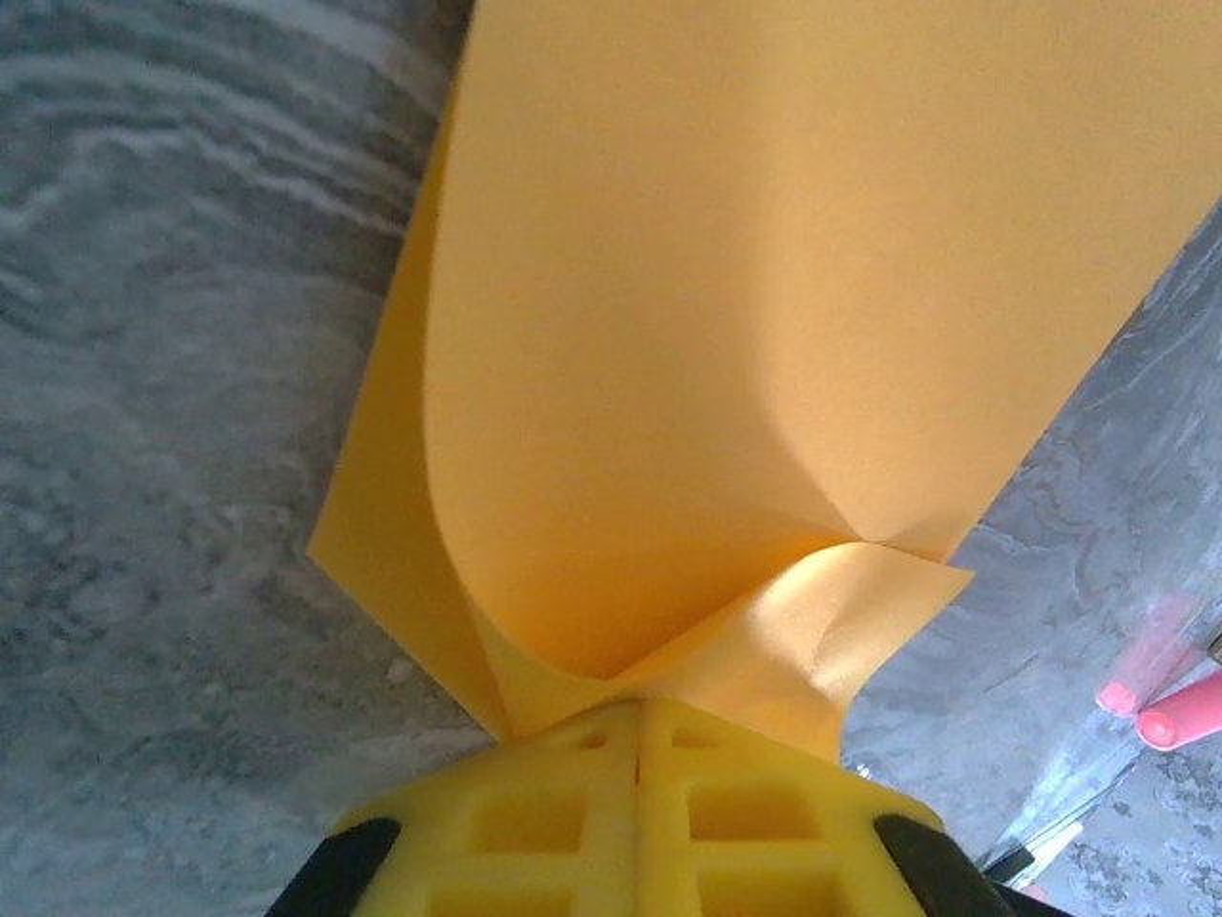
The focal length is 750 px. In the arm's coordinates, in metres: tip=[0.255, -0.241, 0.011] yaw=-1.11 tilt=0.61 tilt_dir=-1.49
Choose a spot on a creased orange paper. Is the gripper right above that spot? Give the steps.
Creased orange paper: pixel (760, 276)
Where the gripper would land: (625, 733)
Offset right in the picture ≈ 0.012 m
Offset up in the picture ≈ 0.059 m
Picture right, in the arm's axes = (cos(yaw), sin(yaw)) = (cos(-1.11), sin(-1.11)) = (0.445, -0.896)
Picture up, in the arm's axes = (-sin(yaw), cos(yaw)) = (0.896, 0.445)
Move = offset right × picture right + offset up × picture up = 0.012 × (0.445, -0.896) + 0.059 × (0.896, 0.445) = (0.058, 0.016) m
Goal = tip + move = (0.255, -0.241) + (0.058, 0.016) = (0.313, -0.225) m
Distance to move = √(0.058² + 0.016²) = 0.060 m
Lined up (within 0.02 m)? 0.060 ≥ 0.02, so no
